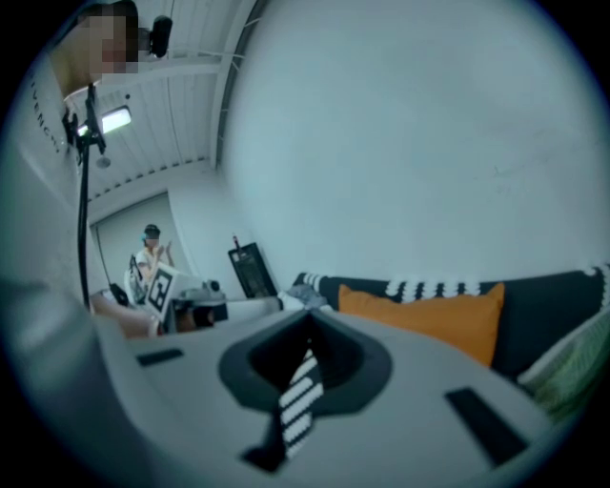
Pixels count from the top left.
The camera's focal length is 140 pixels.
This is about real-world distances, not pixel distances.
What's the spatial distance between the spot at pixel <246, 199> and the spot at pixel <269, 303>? Approximately 1.71 metres.
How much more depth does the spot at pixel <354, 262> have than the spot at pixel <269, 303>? The spot at pixel <354, 262> sits 0.51 metres further back.
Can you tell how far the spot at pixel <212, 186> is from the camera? 2.25 metres or so.
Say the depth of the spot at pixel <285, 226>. About 1.07 metres.
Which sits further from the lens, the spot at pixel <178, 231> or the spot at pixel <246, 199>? It's the spot at pixel <178, 231>.
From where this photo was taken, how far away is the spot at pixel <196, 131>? Its depth is about 1.47 metres.
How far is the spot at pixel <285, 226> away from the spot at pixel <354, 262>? Around 0.61 metres, point to point.
